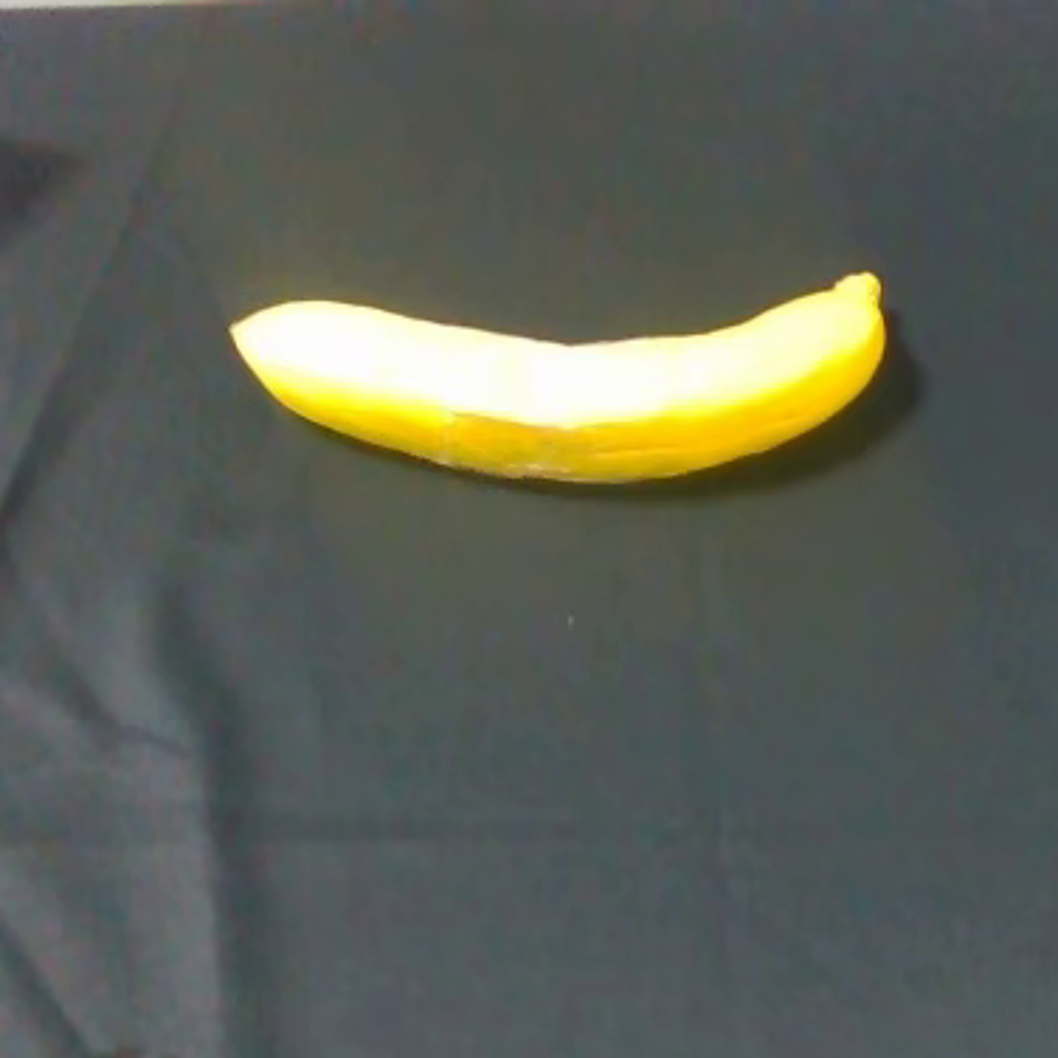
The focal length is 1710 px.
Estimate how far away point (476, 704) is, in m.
0.443
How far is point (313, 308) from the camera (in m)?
0.498
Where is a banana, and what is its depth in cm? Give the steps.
Position in the image: (479, 400)
Edges: (277, 401), (873, 371)
Span in the image = sqrt((873 - 277)^2 + (401 - 371)^2) = 597 px
Actual span: about 17.2 cm
Depth = focal length * actual span / span in the image = 1710 * 17.2 / 597 = 49.3 cm
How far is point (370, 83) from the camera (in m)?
0.611
